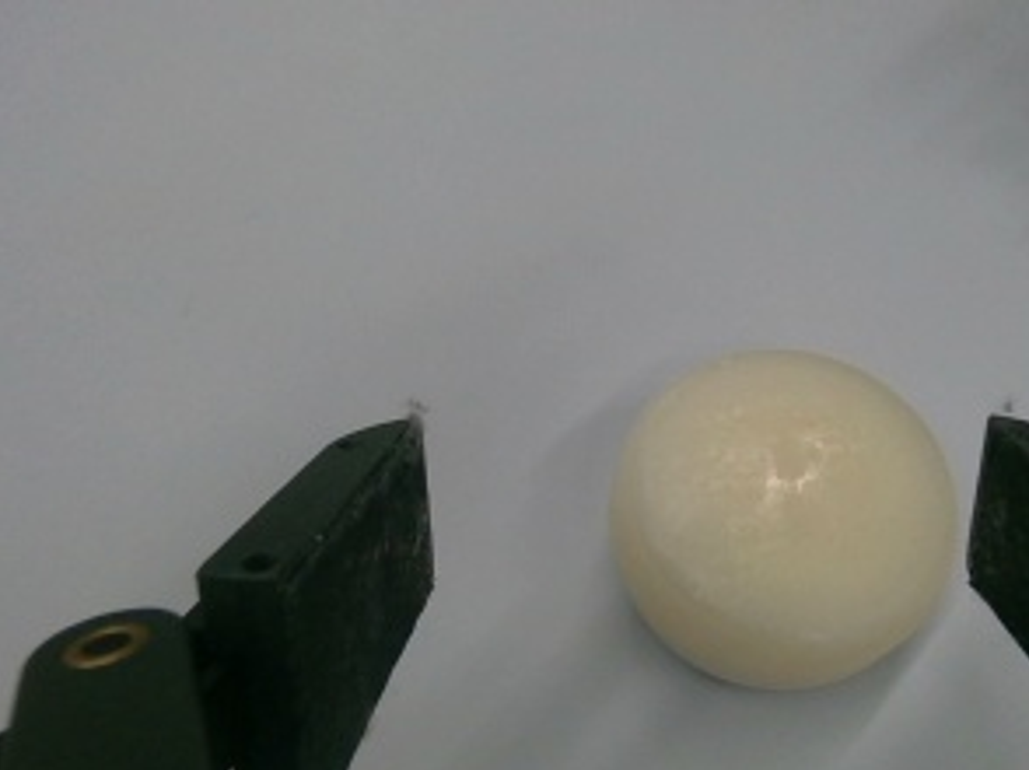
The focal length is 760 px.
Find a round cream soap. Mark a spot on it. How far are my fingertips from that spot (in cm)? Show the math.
Where the fingertips would meet: pixel (688, 470), depth ~ 11.4 cm
Round cream soap: pixel (785, 526), depth ~ 13.8 cm
Forward = object depth - fingertip depth = 13.8 - 11.4 = 2.4 cm
Right of the fingertips ~ 2.0 cm
Down from the fingertips ~ 1.2 cm
Total distance = sqrt(forward**2 + right**2 + down**2) = sqrt(2.4**2 + 2.0**2 + 1.2**2) = 3.3 cm
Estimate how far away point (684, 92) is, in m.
0.260
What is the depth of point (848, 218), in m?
0.229
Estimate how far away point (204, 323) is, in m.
0.205
